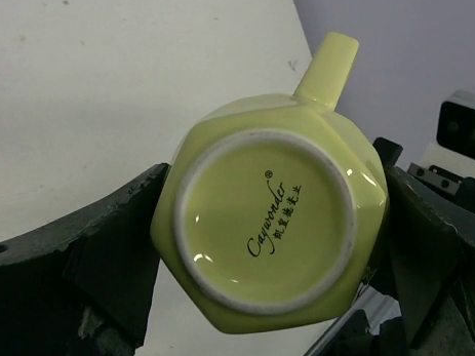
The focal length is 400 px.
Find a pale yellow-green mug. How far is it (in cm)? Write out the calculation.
Position in the image: (272, 205)
Endpoints: (246, 99), (291, 326)
Apparent size = sqrt((291 - 246)^2 + (326 - 99)^2) = 231 px
True size ≈ 6.3 cm
Distance = focal length * true size / apparent size = 400 * 6.3 / 231 = 10.9 cm
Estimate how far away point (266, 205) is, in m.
0.10
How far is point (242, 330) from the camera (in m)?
0.10
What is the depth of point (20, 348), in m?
0.07
